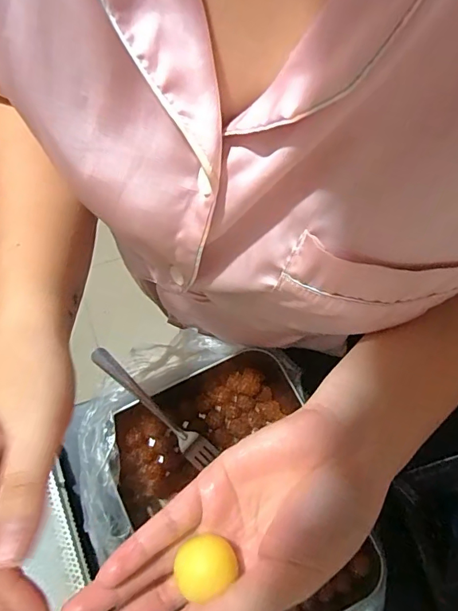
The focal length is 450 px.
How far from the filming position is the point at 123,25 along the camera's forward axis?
0.179m

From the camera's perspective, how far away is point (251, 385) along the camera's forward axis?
0.451 metres

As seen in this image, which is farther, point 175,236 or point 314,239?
point 175,236

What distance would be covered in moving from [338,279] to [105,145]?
123 millimetres

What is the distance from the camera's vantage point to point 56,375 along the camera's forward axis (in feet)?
0.695

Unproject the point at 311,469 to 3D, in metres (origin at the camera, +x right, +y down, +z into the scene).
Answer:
(0.038, 0.075, 0.200)

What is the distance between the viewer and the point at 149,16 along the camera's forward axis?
179 millimetres

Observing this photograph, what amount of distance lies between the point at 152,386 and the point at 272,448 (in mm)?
263

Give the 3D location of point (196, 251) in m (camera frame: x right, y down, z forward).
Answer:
(-0.017, -0.028, 0.241)

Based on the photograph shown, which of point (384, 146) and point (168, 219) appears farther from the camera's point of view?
point (168, 219)

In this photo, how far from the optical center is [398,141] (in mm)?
169

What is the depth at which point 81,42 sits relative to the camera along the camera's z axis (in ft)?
0.627

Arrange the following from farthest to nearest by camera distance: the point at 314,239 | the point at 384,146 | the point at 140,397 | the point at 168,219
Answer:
the point at 140,397 > the point at 168,219 > the point at 314,239 > the point at 384,146

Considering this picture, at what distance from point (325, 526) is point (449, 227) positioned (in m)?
0.134

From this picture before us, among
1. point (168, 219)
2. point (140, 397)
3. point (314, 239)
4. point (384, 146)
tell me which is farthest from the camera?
point (140, 397)

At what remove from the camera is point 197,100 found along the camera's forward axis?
7.48 inches

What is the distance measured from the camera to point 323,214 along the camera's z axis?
19.8 centimetres

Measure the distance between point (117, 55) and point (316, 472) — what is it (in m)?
0.196

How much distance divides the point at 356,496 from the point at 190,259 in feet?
0.470

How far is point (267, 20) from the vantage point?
0.172m

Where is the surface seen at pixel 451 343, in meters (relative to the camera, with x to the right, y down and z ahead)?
(0.122, 0.021, 0.245)

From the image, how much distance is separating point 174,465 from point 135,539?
0.260 m
